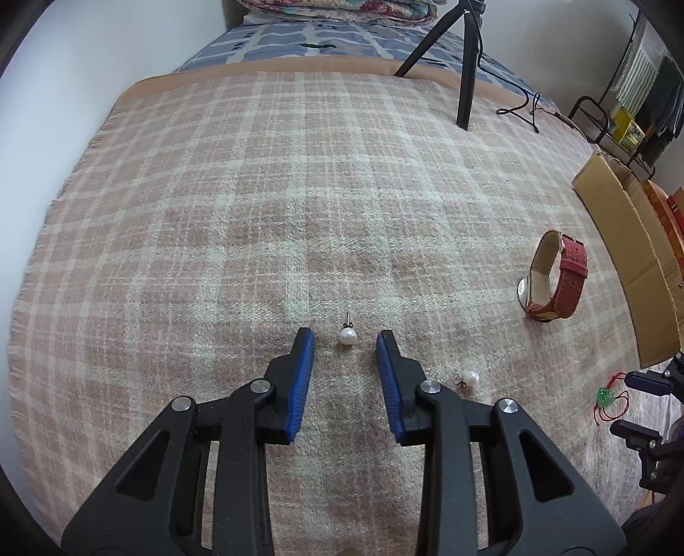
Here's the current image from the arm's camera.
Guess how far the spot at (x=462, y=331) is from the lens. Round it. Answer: Around 0.13 metres.
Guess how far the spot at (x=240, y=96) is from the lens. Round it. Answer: Around 0.23 metres.
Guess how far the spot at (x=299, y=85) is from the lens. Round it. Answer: Around 0.25 metres.
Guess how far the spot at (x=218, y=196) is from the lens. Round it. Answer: Around 0.16 metres.
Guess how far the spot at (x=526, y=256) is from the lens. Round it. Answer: Around 0.17 metres.
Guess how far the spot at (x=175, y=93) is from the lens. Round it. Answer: Around 0.24 metres.
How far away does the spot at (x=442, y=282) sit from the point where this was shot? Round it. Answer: 0.15 metres, roughly.
